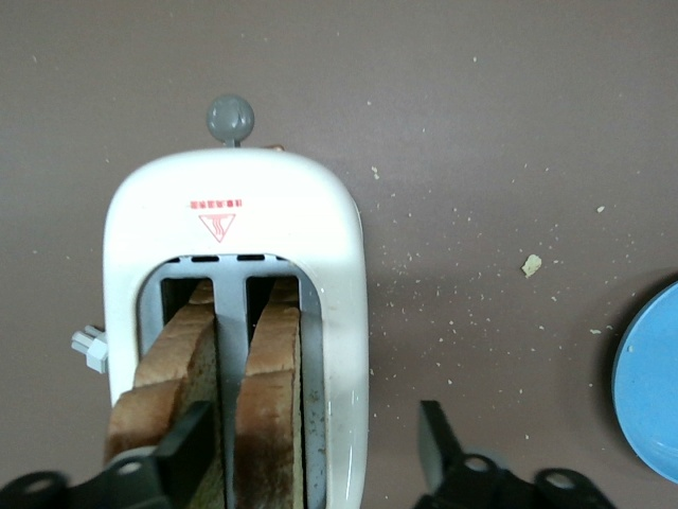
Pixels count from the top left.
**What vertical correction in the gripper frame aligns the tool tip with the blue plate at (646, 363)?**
down by 0.045 meters

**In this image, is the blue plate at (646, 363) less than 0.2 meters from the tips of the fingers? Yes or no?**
no

